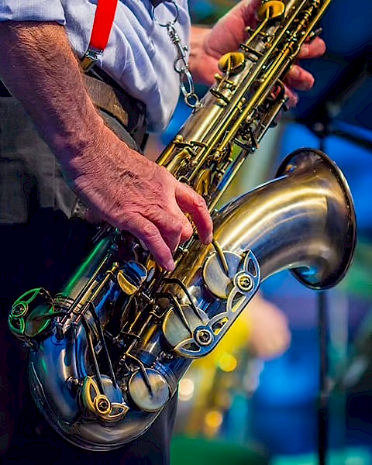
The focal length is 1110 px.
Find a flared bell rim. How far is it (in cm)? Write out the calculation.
Pixel: (349, 204)
Edges: (312, 149), (337, 284)
Apparent span = √((337 - 312)² + (284 - 149)²) = 137 px
True span ≈ 15.0 cm
Distance = focal length × true span / apparent span = 1110 × 15.0 / 137 = 121.5 cm
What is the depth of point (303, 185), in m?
1.189
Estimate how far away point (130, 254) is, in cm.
102.6
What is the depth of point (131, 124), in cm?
110.8
